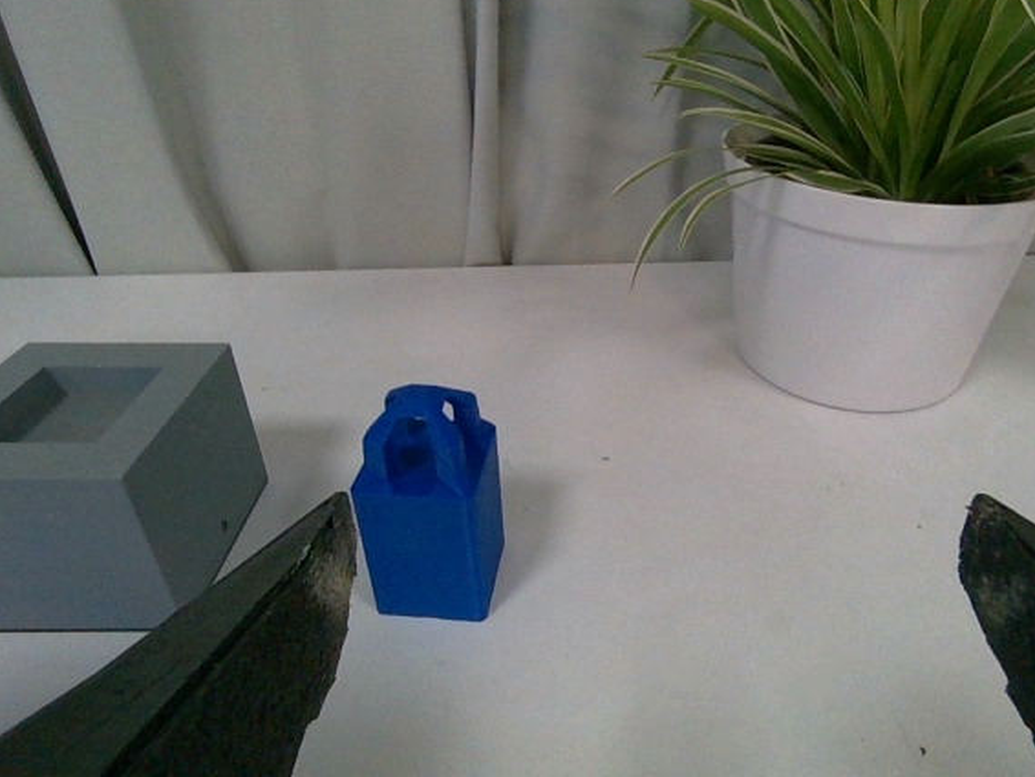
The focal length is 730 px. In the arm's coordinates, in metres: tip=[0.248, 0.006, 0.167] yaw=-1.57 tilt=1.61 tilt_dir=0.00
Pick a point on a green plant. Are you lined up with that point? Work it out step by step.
Green plant: at (913, 48)
Where the gripper would land if lowered straight down: below the image
Error right in the image ~ 0.142 m
Error up in the image ~ 0.277 m
Image right, in the arm's axes = (cos(yaw), sin(yaw)) = (cos(-1.57), sin(-1.57)) = (0.001, -1.000)
Image up, in the arm's axes = (-sin(yaw), cos(yaw)) = (1.000, 0.001)
Move = error right * image right + error up * image up = 0.142 * (0.001, -1.000) + 0.277 * (1.000, 0.001) = (0.277, -0.142) m
Target = tip + move = (0.248, 0.006) + (0.277, -0.142) = (0.525, -0.136) m
Distance to move = sqrt(0.277**2 + (-0.142)**2) = 0.311 m
Lined up (within 0.02 m)? 0.311 >= 0.02, so no
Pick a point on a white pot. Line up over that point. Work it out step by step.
White pot: at (876, 293)
Where the gripper would land if lowered straight down: below the image
Error right in the image ~ 0.136 m
Error up in the image ~ 0.256 m
Image right, in the arm's axes = (cos(yaw), sin(yaw)) = (cos(-1.57), sin(-1.57)) = (0.001, -1.000)
Image up, in the arm's axes = (-sin(yaw), cos(yaw)) = (1.000, 0.001)
Move = error right * image right + error up * image up = 0.136 * (0.001, -1.000) + 0.256 * (1.000, 0.001) = (0.256, -0.136) m
Target = tip + move = (0.248, 0.006) + (0.256, -0.136) = (0.504, -0.130) m
Distance to move = sqrt(0.256**2 + (-0.136)**2) = 0.290 m
Lined up already (within 0.02 m)? 0.290 >= 0.02, so no
